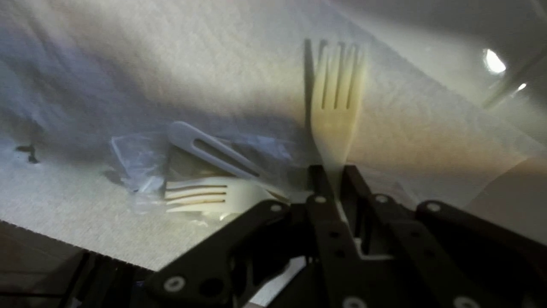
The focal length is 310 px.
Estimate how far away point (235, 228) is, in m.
0.108
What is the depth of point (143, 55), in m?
0.125
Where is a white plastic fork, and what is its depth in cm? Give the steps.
Pixel: (217, 193)
Edges: (165, 194), (272, 195)
Size in pixels = sqrt((272 - 165)**2 + (195 - 194)**2) = 107 px
Actual size ~ 5.1 cm
Distance = focal length * actual size / size in pixels = 310 * 5.1 / 107 = 14.8 cm
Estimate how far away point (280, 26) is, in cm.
11.9
